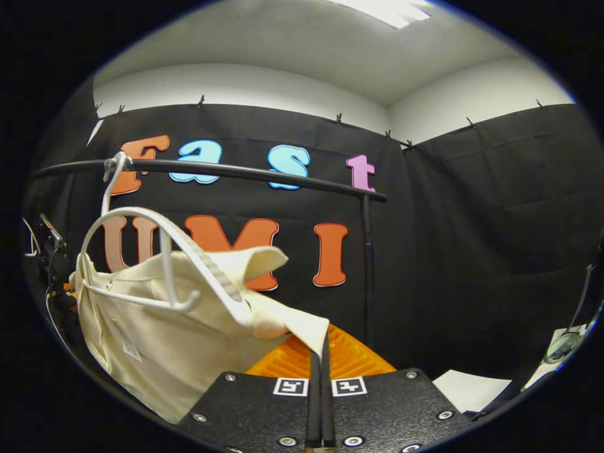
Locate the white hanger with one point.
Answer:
(164, 265)

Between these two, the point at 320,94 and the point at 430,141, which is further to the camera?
the point at 320,94

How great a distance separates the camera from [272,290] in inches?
31.76

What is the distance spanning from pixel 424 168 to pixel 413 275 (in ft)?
2.632

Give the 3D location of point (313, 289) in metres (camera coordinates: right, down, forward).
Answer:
(0.050, 0.322, 0.870)

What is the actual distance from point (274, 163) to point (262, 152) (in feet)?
0.284

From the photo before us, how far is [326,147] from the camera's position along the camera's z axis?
101.7 cm

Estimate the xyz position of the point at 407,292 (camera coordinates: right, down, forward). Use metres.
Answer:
(0.622, 0.449, 1.018)

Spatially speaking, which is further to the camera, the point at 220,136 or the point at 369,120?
the point at 369,120

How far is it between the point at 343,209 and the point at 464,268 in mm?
769

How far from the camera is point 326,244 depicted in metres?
0.931

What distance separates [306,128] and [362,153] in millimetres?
377

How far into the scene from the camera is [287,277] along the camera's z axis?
0.839 metres

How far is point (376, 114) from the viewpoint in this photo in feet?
6.976

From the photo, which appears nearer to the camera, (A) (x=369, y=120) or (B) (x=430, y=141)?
(B) (x=430, y=141)

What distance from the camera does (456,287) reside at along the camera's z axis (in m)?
0.809

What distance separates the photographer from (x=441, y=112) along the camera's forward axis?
1.366m

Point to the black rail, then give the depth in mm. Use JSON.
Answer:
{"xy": [240, 172], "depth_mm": 252}

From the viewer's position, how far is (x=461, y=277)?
0.797m
